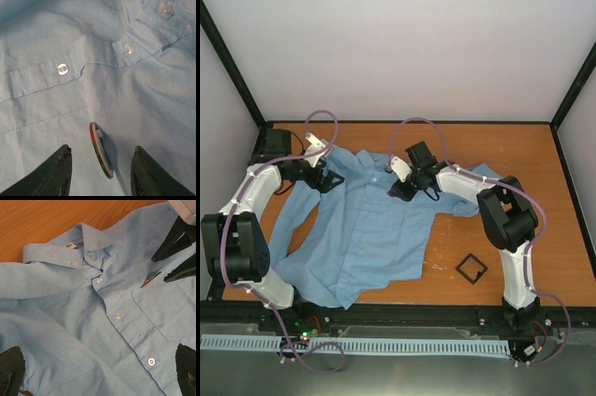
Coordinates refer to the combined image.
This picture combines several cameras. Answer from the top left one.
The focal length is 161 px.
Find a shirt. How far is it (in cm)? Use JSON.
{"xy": [30, 41], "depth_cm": 17.6}
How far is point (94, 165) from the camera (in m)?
0.139
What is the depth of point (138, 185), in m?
0.087
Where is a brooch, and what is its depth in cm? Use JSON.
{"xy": [100, 150], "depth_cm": 11.1}
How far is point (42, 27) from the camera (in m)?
0.180
